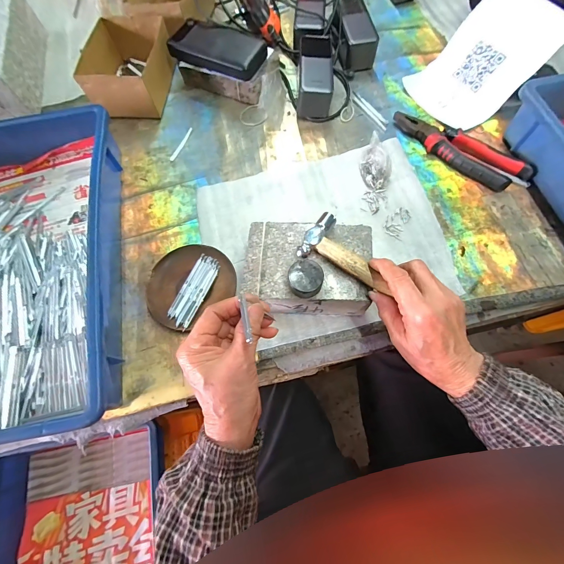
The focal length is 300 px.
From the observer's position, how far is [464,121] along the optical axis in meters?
0.508

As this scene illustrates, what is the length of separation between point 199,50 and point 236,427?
1.831 feet

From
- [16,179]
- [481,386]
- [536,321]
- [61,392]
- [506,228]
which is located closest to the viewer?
[481,386]

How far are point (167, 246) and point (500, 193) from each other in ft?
1.628

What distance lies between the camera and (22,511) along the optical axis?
0.545m

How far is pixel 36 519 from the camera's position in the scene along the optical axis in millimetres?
555

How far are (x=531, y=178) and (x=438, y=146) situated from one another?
5.60 inches

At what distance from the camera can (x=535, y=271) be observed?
404mm

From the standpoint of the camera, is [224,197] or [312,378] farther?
[312,378]

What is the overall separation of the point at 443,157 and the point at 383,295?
298mm

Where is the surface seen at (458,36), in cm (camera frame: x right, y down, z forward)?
(30.0, -41.6, 51.1)

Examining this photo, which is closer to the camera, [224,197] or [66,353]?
[66,353]

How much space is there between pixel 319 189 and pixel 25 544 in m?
0.794

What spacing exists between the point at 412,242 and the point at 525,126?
237mm

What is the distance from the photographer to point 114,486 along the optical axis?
56.1 cm

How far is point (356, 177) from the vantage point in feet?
1.518

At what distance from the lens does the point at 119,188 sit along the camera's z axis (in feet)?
1.514

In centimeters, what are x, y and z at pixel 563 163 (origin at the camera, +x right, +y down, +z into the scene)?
(36.6, -15.3, 39.1)

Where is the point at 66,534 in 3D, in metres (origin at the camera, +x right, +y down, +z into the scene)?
(-0.383, 0.449, 0.536)

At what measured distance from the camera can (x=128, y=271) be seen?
0.421 m

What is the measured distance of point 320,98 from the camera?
0.474 metres

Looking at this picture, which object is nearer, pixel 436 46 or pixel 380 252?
pixel 380 252

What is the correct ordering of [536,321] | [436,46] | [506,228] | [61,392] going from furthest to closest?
[536,321]
[436,46]
[506,228]
[61,392]
